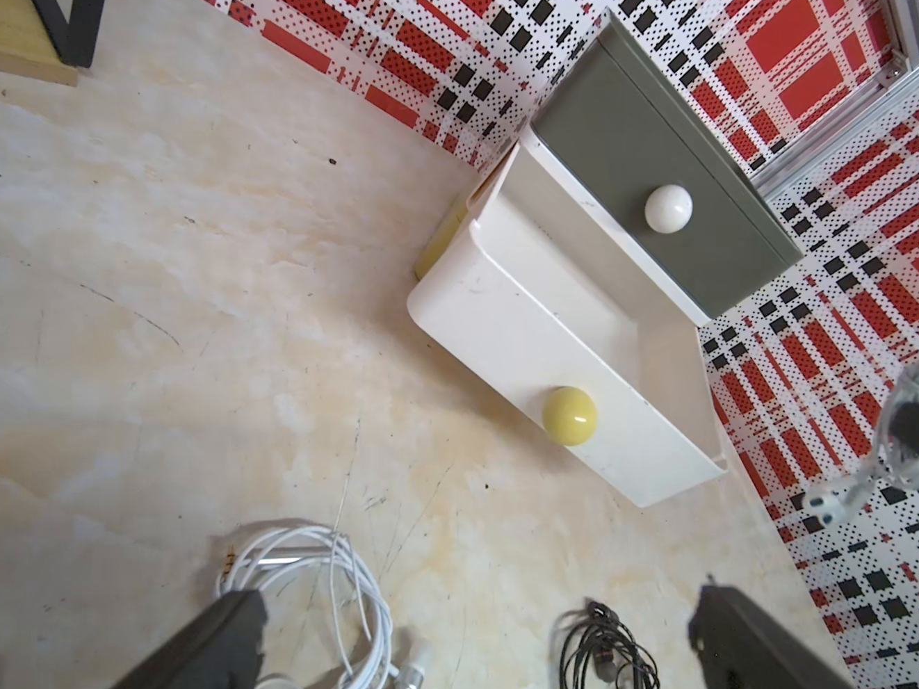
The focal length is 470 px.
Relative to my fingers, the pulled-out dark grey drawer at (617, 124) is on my right.
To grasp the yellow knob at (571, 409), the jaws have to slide right.
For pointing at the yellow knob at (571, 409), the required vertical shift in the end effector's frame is down.
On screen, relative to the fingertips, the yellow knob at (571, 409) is higher.
